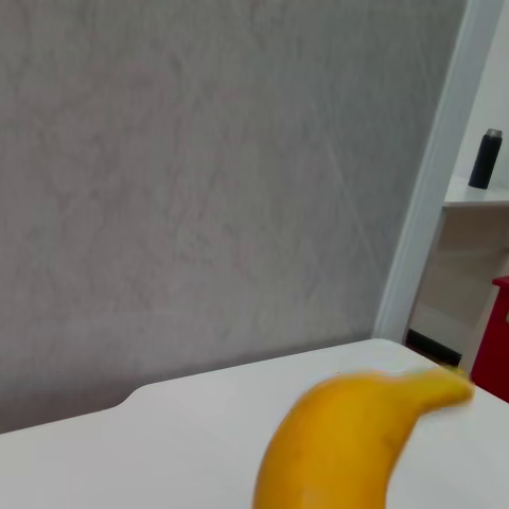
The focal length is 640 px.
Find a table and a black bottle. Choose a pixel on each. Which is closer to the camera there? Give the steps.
Table: at (97, 457), depth ≈ 51.2 cm
Black bottle: at (487, 158), depth ≈ 149.2 cm
Depths: 51.2 < 149.2
Answer: table
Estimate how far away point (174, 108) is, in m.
0.538
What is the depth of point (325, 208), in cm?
68.5
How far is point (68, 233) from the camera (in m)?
0.526
